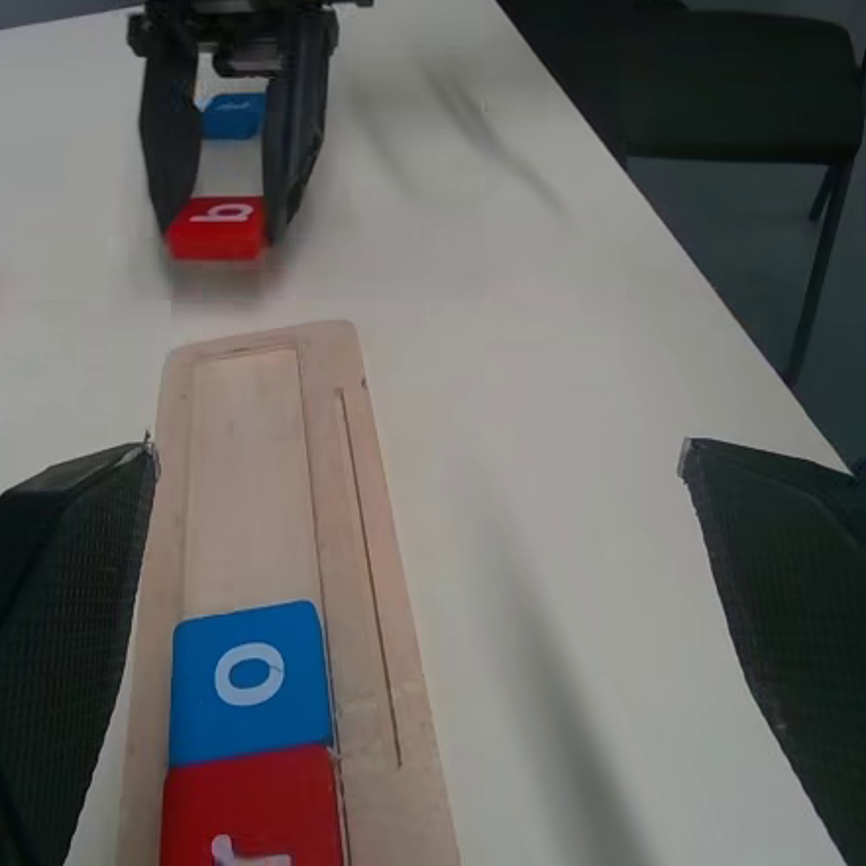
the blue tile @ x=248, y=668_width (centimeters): 3.0
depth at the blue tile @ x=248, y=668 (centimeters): 15.4
